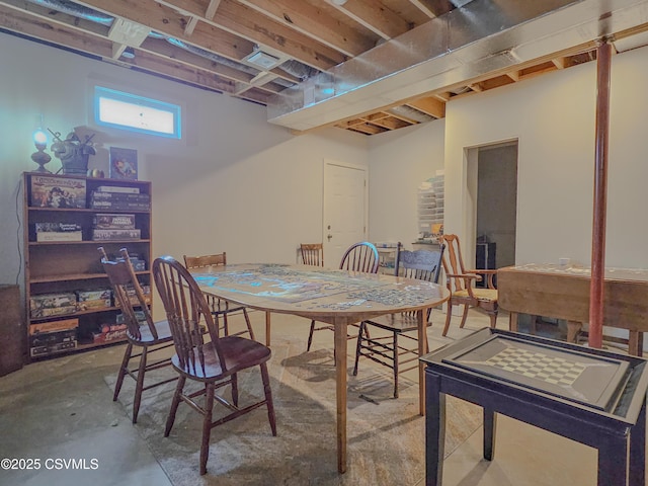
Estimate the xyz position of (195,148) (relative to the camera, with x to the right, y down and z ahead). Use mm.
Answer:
(-1477, -1092, 4039)

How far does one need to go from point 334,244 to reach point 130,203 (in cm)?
307

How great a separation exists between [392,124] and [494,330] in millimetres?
4549

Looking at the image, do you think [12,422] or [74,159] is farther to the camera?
[74,159]

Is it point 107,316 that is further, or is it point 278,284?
point 107,316

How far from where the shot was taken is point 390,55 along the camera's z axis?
302 centimetres

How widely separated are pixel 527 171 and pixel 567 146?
0.42 metres

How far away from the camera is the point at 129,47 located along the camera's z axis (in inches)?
126

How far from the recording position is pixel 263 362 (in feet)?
5.82

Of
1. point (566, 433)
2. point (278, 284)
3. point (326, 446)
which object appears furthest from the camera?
point (278, 284)

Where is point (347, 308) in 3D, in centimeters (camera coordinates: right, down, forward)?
(11, 29, 155)

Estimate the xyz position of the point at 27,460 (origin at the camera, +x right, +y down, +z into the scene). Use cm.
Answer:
(-142, 104, 168)

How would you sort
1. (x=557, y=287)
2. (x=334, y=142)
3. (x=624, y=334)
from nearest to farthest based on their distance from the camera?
(x=557, y=287) < (x=624, y=334) < (x=334, y=142)

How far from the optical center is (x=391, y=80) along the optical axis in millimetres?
3111

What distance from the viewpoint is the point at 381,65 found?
309 cm

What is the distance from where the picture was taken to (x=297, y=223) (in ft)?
16.7

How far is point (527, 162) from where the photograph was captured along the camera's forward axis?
3805mm

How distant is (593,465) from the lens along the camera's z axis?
165 centimetres

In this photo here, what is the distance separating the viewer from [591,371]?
1189mm

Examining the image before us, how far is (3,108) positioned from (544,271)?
4.66 metres

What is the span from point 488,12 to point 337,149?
326cm

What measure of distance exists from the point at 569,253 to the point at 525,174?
0.94 m
